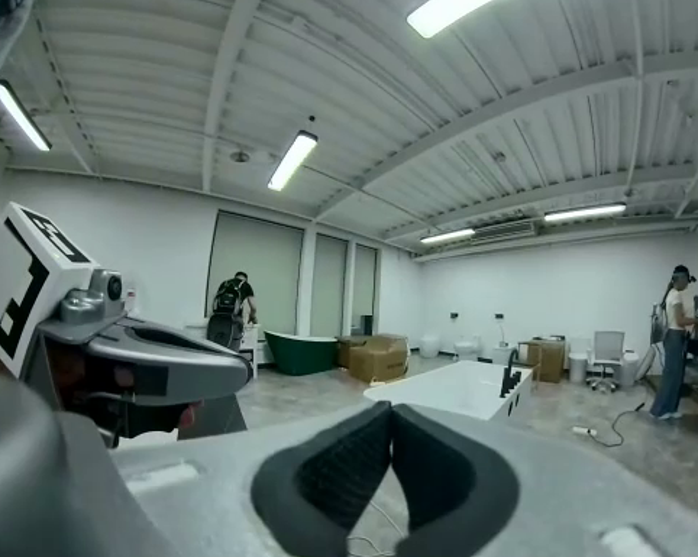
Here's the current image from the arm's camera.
Question: Which is closer: the point at column 236, row 167, the point at column 487, row 265? Tell me briefly.
Answer: The point at column 236, row 167 is closest.

Question: What's the z-distance of the point at column 246, row 167 from the camera? Tell me briefly.
Answer: It's roughly 2.9 m from the lens.

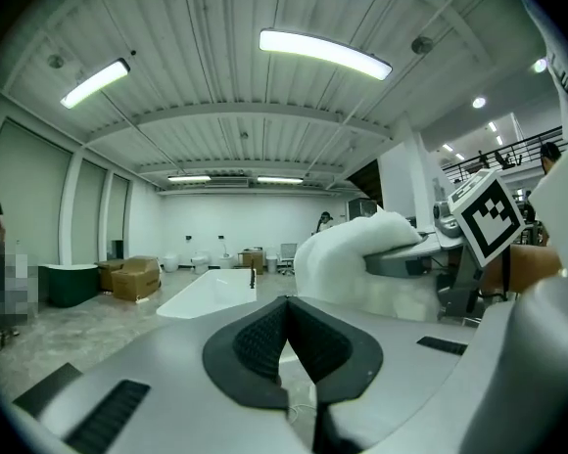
Question: Which is closer: the point at column 199, row 231, the point at column 204, row 295? Tell me briefly.
Answer: The point at column 204, row 295 is closest.

Question: What's the z-distance of the point at column 298, row 101 from the camera? Tell me briefly.
Answer: It's roughly 1.7 m from the lens.

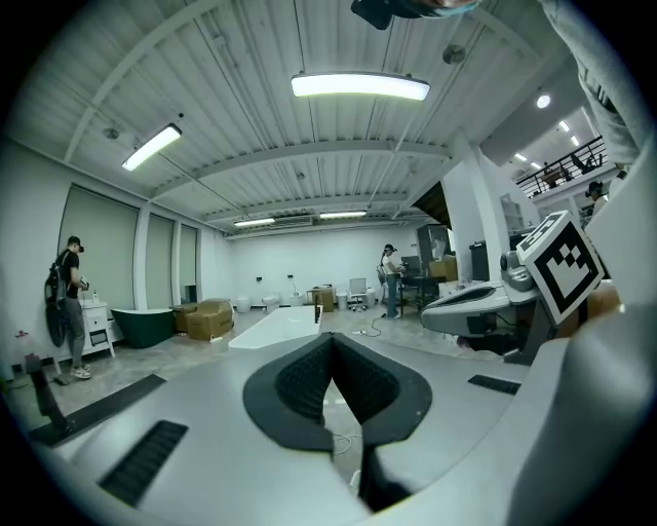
Question: Which is closer: the point at column 246, row 141, the point at column 339, row 179? Tell me briefly.
Answer: The point at column 246, row 141 is closest.

Question: What's the z-distance of the point at column 391, row 280 from the camera? Tell me briefly.
Answer: It's roughly 3.2 m from the lens.

